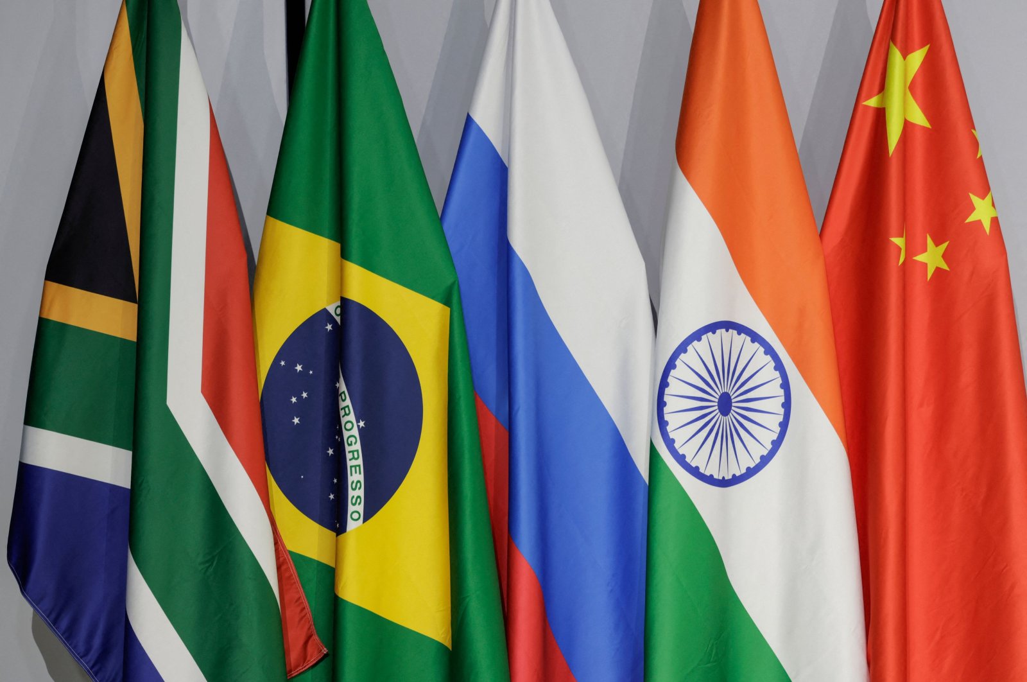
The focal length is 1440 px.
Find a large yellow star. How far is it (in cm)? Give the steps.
Pixel: (900, 94)
Endpoints: (889, 155), (895, 44)
Apparent span = sqrt((895 - 889)^2 + (155 - 44)^2) = 111 px
True span: about 17.0 cm
Depth = focal length * true span / apparent span = 1440 * 17.0 / 111 = 220.5 cm
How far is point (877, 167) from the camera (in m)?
2.232
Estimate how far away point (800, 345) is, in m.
2.187
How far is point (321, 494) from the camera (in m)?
2.236
